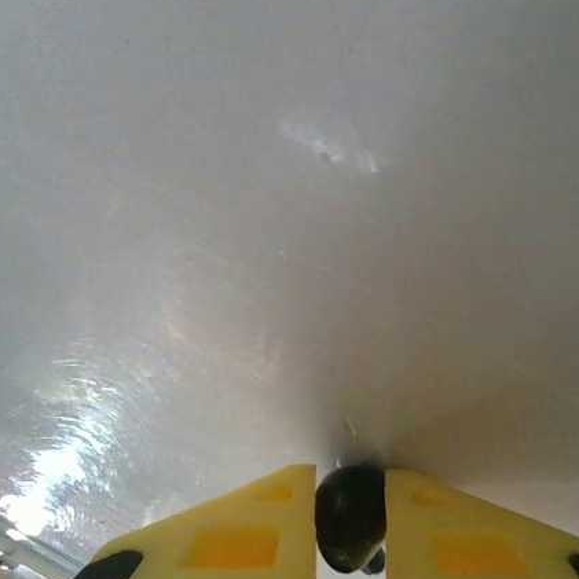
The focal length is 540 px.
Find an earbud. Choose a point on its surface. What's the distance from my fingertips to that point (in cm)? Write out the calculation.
Where the fingertips would meet: pixel (354, 493), depth ≈ 9.4 cm
Earbud: pixel (350, 516), depth ≈ 8.7 cm
Ahead = object depth − fingertip depth = 8.7 − 9.4 = -0.7 cm
Right of the fingertips ≈ -0.1 cm
Down from the fingertips ≈ 0.1 cm
Total distance = √(ahead² + right² + down²) = √((-0.7)² + (-0.1)² + 0.1²) = 0.7 cm
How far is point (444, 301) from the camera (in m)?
0.064
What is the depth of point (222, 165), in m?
0.064
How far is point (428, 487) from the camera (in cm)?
8.1
